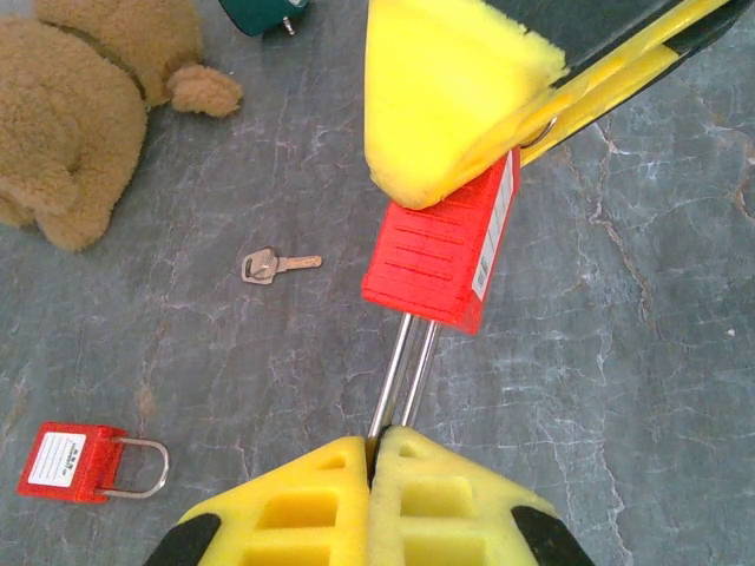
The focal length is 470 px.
Which way would a fan aimed from the key located at <261, 265> at the teddy bear push the air, left or right as seen by the camera? Format: JSON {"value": "left"}
If image x increased to the left instead, would the x of the red padlock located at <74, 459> minus the x of the key located at <261, 265> be negative or positive? Format: JSON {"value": "positive"}
Hand placement for shoving the teddy bear toward the gripper: left or right side of it, from the camera's view? Format: JSON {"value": "left"}
